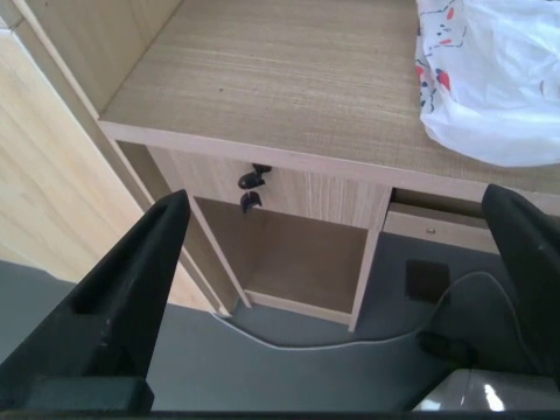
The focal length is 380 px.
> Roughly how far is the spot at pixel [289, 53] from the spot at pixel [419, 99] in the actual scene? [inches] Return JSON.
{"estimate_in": 6.6}
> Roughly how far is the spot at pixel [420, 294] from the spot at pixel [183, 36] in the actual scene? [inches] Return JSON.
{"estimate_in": 33.8}
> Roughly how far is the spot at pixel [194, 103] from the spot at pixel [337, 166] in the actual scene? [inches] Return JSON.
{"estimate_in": 7.0}
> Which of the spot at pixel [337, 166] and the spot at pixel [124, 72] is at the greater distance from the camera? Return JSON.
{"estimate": "spot at pixel [124, 72]"}
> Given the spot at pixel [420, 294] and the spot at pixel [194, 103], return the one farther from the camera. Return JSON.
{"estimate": "spot at pixel [420, 294]"}
